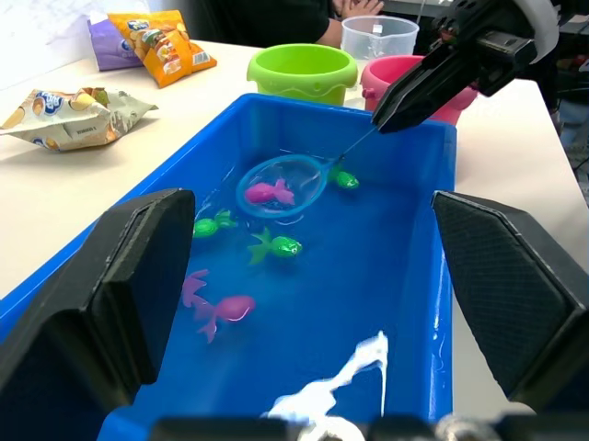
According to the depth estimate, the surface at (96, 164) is 39.4 centimetres from the camera.
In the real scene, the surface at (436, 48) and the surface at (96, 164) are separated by 35.4 centimetres, point to point.
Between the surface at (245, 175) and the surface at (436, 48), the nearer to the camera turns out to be the surface at (436, 48).
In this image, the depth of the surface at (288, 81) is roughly 33.9 centimetres.
